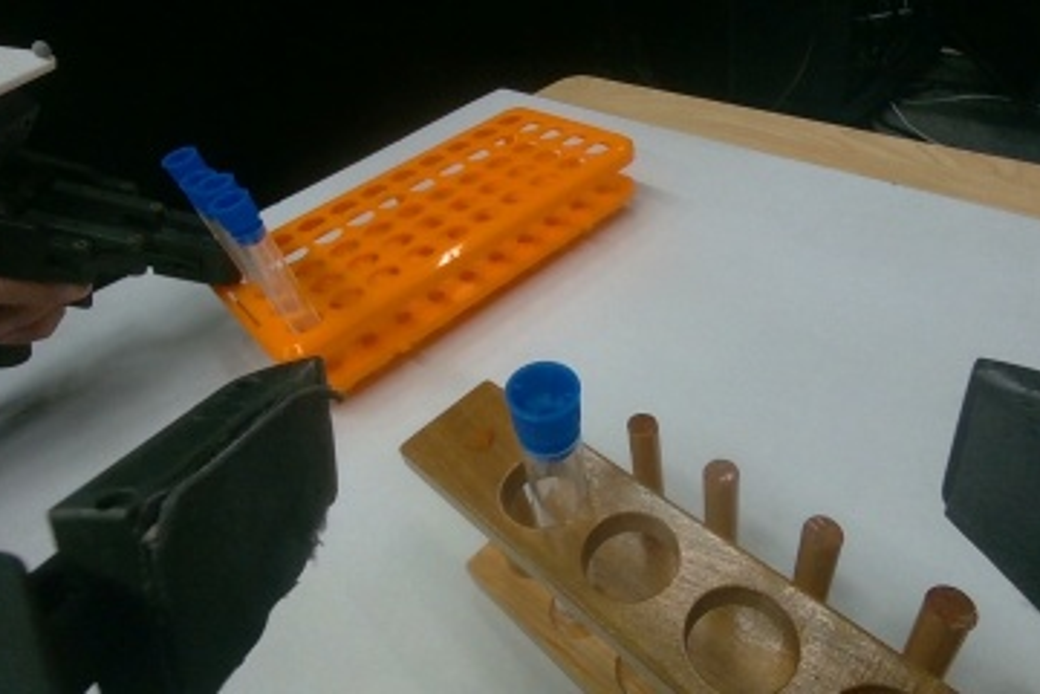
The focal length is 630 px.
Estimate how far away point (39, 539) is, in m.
0.296
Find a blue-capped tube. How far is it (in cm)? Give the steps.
Position in the image: (232, 209)
Opposite edges: (222, 191), (304, 327)
Apparent size = sqrt((304 - 222)^2 + (327 - 191)^2) = 159 px
Actual size ≈ 7.0 cm
Depth = focal length * actual size / apparent size = 630 * 7.0 / 159 = 27.7 cm
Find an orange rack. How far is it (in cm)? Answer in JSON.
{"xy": [414, 244], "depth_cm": 34.4}
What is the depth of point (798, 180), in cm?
41.1
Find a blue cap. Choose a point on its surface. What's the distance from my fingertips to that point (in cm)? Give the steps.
Where the fingertips would meet: at (623, 383), depth ≈ 11.2 cm
Blue cap: at (541, 383), depth ≈ 13.9 cm
Ahead = object depth - fingertip depth = 13.9 - 11.2 = 2.7 cm
Right of the fingertips ≈ -1.6 cm
Down from the fingertips ≈ 0.2 cm
Total distance = sqrt(ahead^2 + right^2 + down^2) = sqrt(2.7^2 + (-1.6)^2 + 0.2^2) = 3.1 cm
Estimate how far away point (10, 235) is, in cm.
27.2
